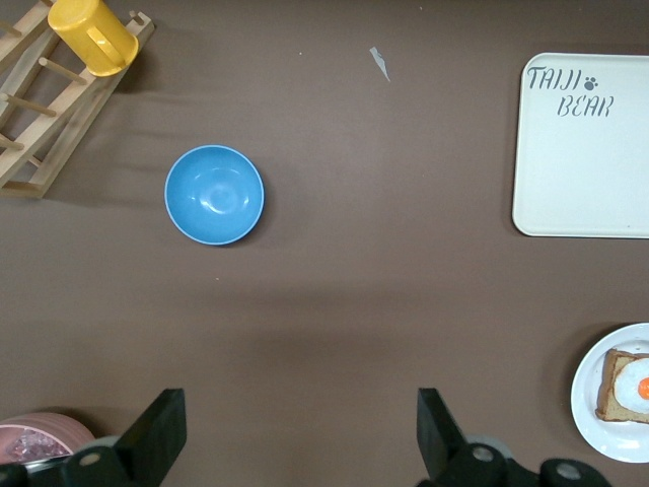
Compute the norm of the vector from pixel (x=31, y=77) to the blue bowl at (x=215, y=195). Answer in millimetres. 302 millimetres
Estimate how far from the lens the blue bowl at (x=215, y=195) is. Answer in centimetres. 56.9 centimetres
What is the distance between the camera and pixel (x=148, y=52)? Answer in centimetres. 55.7 centimetres
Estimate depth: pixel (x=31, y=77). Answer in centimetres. 54.8 centimetres
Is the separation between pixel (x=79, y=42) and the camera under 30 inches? yes
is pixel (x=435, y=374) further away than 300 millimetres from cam yes
